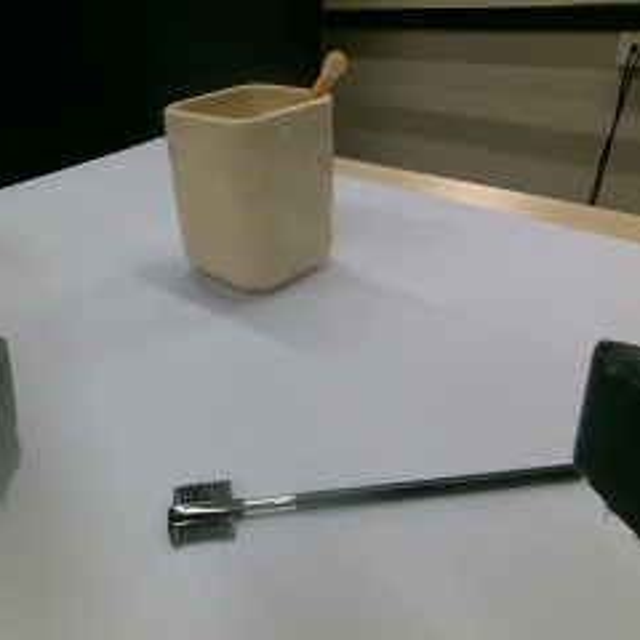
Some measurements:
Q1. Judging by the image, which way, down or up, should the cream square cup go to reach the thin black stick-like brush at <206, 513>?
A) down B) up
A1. A)

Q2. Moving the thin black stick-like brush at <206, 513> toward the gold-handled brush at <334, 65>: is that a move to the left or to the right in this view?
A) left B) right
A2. B)

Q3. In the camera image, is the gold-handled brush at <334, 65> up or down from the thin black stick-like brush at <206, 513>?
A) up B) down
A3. A)

